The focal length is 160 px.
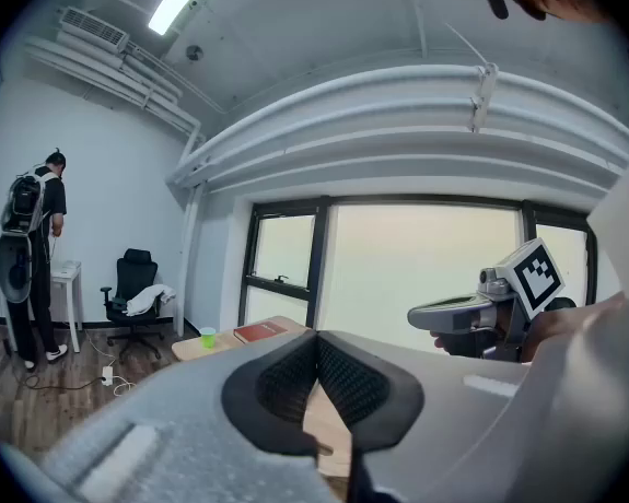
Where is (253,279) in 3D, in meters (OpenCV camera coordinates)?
(-0.678, 0.309, 1.750)

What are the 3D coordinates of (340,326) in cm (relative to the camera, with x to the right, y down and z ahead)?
(22.1, 63.1, 130.8)

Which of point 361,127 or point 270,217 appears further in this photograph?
point 270,217

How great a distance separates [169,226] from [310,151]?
2.094 meters

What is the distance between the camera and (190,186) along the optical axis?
1.757m

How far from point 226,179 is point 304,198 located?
1022 mm

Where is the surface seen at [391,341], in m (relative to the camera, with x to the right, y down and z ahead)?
(0.584, 0.689, 1.103)

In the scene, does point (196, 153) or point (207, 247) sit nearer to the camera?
point (196, 153)

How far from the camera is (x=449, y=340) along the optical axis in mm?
155

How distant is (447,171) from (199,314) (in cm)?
279.0

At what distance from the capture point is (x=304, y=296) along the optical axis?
142.3 cm

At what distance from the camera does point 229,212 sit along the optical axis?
165.8cm

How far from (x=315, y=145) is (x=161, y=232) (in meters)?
2.196

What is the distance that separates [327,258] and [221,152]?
1470 mm

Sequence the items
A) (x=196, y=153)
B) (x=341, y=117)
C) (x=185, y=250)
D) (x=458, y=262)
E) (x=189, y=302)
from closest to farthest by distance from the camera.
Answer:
(x=341, y=117) → (x=458, y=262) → (x=196, y=153) → (x=185, y=250) → (x=189, y=302)

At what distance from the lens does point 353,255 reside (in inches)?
52.37

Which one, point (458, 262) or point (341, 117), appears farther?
point (458, 262)

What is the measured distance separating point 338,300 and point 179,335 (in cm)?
206.6

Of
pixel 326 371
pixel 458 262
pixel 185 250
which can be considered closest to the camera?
pixel 326 371

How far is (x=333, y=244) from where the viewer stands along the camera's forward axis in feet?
4.681

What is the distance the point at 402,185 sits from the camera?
102.6 cm

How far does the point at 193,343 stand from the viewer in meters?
0.597

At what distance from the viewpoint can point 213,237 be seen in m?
1.751
